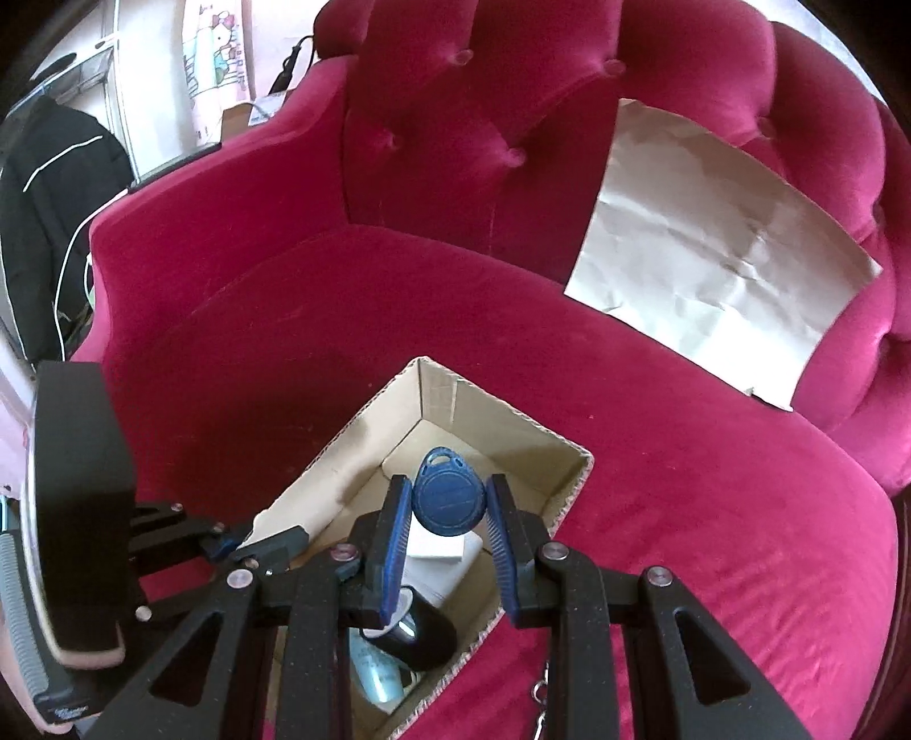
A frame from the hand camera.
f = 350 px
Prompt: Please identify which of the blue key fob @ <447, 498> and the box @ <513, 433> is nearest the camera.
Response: The blue key fob

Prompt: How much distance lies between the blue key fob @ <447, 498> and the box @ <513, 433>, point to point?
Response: 10.7 cm

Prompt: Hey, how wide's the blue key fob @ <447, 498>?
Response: 2.4 cm

